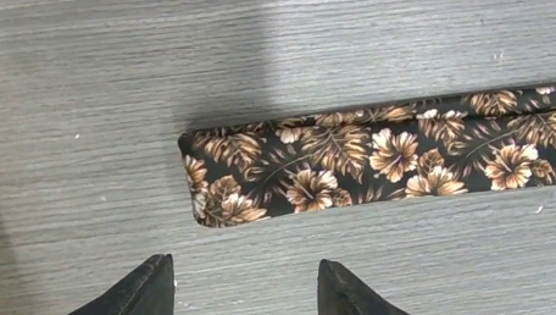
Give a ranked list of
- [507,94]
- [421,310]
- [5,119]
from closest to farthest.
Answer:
[5,119] → [507,94] → [421,310]

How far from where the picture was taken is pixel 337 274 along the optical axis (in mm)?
126

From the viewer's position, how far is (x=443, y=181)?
0.241m

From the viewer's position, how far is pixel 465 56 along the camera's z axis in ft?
0.774

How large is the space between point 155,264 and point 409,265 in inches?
6.79

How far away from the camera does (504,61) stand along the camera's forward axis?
24.0 centimetres

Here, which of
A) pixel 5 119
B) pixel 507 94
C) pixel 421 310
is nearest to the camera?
pixel 5 119

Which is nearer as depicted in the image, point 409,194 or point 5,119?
point 5,119

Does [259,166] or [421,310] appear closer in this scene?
[259,166]

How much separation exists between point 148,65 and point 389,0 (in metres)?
0.102

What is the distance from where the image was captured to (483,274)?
28.0cm

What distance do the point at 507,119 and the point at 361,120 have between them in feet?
0.214

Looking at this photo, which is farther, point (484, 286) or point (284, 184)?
point (484, 286)

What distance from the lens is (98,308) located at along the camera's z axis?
0.326 ft

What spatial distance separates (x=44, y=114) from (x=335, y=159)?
0.124 metres

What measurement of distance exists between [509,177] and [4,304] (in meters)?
0.247

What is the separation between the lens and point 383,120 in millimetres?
232

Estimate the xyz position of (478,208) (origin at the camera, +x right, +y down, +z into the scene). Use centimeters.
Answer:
(9.9, 2.6, 26.5)

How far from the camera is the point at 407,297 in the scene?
0.277 metres

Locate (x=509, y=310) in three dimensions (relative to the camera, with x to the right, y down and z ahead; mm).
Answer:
(128, 85, 291)

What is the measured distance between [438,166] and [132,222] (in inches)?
5.54

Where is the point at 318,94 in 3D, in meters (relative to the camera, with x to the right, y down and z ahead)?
(0.017, -0.027, 0.232)

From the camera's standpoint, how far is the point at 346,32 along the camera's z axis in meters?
0.224
